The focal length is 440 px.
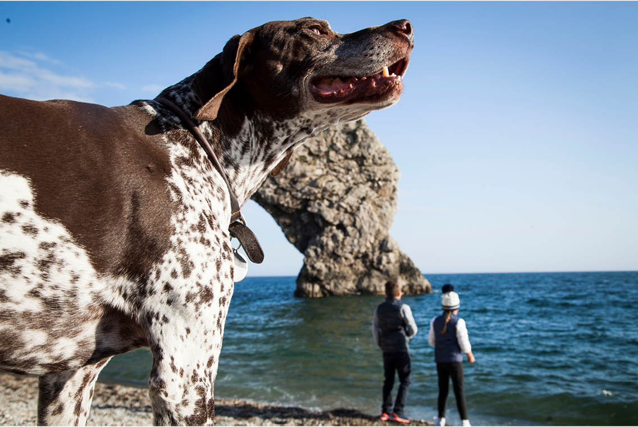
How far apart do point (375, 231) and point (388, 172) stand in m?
6.86

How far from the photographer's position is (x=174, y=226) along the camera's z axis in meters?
1.75

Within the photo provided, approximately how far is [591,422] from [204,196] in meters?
10.4

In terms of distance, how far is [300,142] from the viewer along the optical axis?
8.64ft

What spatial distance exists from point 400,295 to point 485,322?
19693mm

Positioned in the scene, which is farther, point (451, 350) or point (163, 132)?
point (451, 350)

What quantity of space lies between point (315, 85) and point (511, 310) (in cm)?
3366

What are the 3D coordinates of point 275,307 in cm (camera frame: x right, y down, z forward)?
(-402, 864, 4103)

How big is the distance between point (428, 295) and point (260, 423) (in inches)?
1684

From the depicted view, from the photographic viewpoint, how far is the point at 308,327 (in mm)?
23828

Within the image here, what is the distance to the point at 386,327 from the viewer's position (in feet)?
28.2

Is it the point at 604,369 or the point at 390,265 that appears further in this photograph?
the point at 390,265

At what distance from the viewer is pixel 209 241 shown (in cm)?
182

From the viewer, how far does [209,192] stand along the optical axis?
200cm

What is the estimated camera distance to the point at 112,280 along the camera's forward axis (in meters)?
1.69

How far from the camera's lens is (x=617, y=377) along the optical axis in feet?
41.3

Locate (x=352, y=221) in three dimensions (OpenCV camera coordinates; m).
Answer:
(3.58, 0.86, 46.78)

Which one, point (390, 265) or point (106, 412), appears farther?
point (390, 265)

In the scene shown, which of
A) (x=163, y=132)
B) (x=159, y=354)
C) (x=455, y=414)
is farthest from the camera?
(x=455, y=414)

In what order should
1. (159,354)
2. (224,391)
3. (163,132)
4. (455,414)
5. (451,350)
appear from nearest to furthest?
(159,354) < (163,132) < (451,350) < (455,414) < (224,391)

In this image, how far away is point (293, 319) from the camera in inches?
1136

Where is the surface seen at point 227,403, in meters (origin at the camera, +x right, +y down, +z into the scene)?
(-1.92, 4.00, 9.34)

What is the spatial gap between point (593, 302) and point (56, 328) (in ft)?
141
